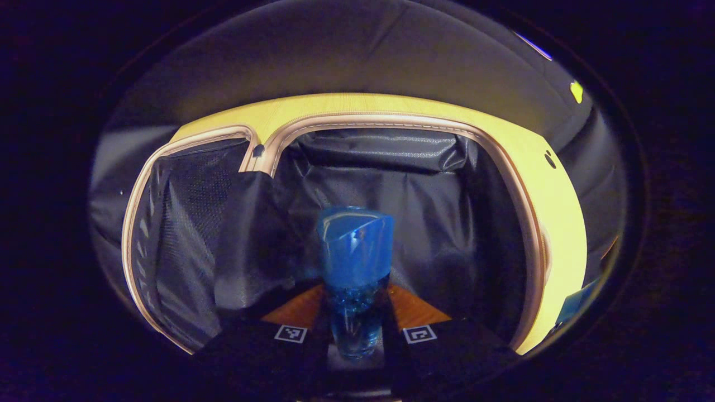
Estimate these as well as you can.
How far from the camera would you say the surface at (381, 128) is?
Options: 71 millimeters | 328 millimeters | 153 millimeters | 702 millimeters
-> 153 millimeters
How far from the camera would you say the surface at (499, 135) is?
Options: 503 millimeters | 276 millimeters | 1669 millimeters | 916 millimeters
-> 276 millimeters
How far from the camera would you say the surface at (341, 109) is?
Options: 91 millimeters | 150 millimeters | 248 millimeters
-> 248 millimeters
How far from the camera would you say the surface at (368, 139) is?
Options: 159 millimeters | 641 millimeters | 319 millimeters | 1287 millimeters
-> 159 millimeters
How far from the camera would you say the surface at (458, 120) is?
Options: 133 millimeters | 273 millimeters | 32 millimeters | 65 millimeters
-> 133 millimeters
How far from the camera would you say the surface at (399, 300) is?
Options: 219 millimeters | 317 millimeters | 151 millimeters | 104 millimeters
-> 104 millimeters
